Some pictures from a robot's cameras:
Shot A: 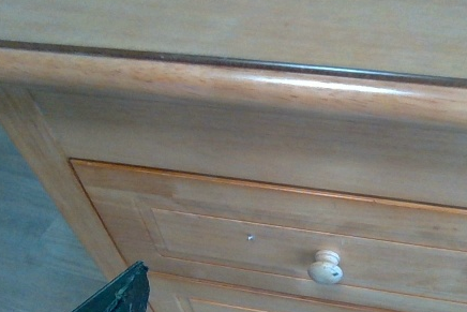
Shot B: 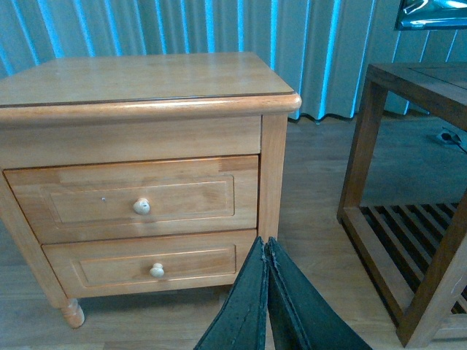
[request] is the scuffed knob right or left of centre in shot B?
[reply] Left.
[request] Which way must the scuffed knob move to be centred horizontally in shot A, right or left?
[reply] Left.
